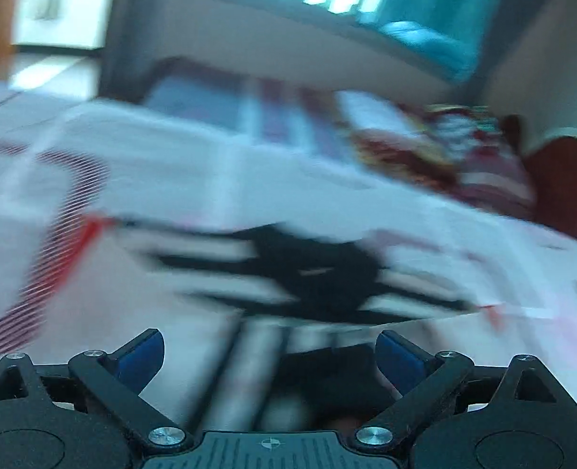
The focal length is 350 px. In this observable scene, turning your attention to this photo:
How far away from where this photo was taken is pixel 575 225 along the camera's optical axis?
1.349 m

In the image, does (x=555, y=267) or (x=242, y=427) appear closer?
(x=242, y=427)

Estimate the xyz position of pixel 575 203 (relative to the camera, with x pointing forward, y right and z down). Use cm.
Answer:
(136.9, 147.3, -17.7)

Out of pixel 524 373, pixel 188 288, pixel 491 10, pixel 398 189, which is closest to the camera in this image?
pixel 524 373

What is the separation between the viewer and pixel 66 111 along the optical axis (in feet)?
1.355

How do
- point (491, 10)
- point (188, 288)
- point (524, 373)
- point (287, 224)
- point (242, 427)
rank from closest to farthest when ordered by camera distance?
point (524, 373), point (242, 427), point (188, 288), point (287, 224), point (491, 10)

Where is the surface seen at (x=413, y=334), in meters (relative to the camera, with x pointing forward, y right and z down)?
(0.319, 0.122, 0.095)

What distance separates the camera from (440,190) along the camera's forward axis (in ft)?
4.569

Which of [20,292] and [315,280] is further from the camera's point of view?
[315,280]

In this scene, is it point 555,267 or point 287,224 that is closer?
point 287,224

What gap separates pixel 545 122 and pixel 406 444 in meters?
2.339

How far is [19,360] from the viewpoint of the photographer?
2.94 inches

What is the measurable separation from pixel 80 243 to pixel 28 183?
11.7 cm

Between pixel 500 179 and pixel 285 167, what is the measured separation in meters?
1.343

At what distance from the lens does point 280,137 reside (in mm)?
1295

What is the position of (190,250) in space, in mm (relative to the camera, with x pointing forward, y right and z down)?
(312, -88, 14)

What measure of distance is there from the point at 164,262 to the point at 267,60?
173.0 centimetres

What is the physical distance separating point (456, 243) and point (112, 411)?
554 mm

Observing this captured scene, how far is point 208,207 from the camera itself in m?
0.377

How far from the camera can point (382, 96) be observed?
6.252 ft

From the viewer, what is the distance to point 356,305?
0.336 m

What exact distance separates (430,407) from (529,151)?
2221 millimetres

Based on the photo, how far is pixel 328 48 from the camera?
68.05 inches
